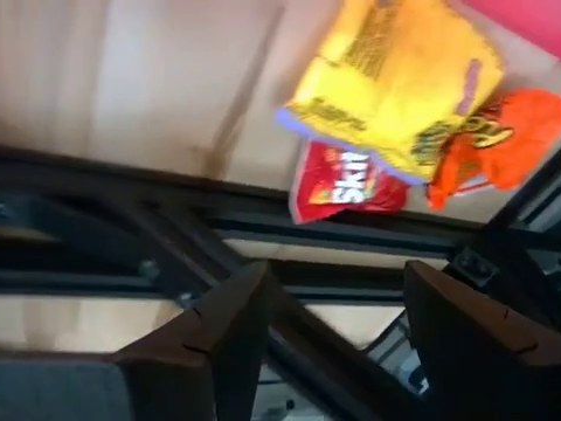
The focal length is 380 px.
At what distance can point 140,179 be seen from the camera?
0.165 meters

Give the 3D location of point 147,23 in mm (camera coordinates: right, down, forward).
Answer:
(-44, -63, 131)

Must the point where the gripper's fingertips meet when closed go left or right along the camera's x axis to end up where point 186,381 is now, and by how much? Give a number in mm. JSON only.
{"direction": "left", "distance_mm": 30}

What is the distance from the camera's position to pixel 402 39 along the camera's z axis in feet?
0.454

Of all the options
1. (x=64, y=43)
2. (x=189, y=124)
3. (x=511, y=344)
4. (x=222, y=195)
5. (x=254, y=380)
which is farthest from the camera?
(x=222, y=195)

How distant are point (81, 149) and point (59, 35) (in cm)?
4.4

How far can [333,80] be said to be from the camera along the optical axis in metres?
0.140

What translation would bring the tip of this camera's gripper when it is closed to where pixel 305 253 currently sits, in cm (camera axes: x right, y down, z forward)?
(-0.3, 0.5, 11.3)

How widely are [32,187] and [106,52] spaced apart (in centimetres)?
5.7

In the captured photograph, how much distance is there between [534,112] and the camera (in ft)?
0.509

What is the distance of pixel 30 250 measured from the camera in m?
0.170

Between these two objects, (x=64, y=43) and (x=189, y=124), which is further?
(x=189, y=124)

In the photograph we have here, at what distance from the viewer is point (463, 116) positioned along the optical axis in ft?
0.509

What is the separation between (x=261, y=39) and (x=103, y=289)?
140 millimetres

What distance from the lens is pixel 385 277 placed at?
0.249 metres

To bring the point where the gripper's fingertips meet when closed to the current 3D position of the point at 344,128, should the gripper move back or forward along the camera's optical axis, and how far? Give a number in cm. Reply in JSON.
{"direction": "forward", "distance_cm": 4.4}

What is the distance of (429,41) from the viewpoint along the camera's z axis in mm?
141

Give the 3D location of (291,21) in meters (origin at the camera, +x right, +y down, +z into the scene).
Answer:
(0.004, -0.069, 0.138)

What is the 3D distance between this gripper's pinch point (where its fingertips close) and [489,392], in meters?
0.050

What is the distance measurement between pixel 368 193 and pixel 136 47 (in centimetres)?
11.7

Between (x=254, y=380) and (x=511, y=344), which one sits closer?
(x=511, y=344)

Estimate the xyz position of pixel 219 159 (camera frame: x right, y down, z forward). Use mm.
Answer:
(-27, -23, 175)

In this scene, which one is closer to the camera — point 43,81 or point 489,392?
point 489,392

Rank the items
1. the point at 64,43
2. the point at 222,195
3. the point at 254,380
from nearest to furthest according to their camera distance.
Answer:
the point at 254,380
the point at 64,43
the point at 222,195

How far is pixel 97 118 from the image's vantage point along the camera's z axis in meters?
0.151

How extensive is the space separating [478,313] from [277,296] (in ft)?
0.268

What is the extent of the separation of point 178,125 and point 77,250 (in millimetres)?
75
